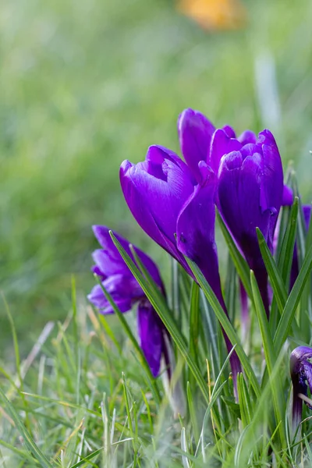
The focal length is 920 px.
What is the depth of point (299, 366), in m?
0.319
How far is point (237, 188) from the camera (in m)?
0.318
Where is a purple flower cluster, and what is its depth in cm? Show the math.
Pixel: (193, 217)
Opposite edges: (125, 310), (264, 130)
Span in pixels = √((264 - 125)² + (310 - 130)²) = 227 px
Actual span ≈ 8.0 cm
Distance = focal length × actual span / span in pixels = 920 × 8.0 / 227 = 32.4 cm
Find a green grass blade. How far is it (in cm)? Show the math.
Pixel: (163, 314)
Opposite edges: (111, 233), (208, 402)
Span in pixels = √((208 - 111)² + (402 - 233)²) = 195 px
Actual span ≈ 6.9 cm
Distance = focal length × actual span / span in pixels = 920 × 6.9 / 195 = 32.6 cm
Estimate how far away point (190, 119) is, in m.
0.356
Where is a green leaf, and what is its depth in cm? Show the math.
Pixel: (269, 354)
Opposite edges: (252, 271), (285, 440)
Span in pixels = √((285 - 252)² + (440 - 271)²) = 172 px
Actual span ≈ 5.9 cm
Distance = focal length × actual span / span in pixels = 920 × 5.9 / 172 = 31.6 cm
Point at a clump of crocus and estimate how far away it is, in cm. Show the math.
Pixel: (239, 182)
Opposite edges: (196, 111), (268, 309)
Span in pixels = √((268 - 196)² + (309 - 111)²) = 211 px
Actual span ≈ 7.4 cm
Distance = focal length × actual span / span in pixels = 920 × 7.4 / 211 = 32.3 cm
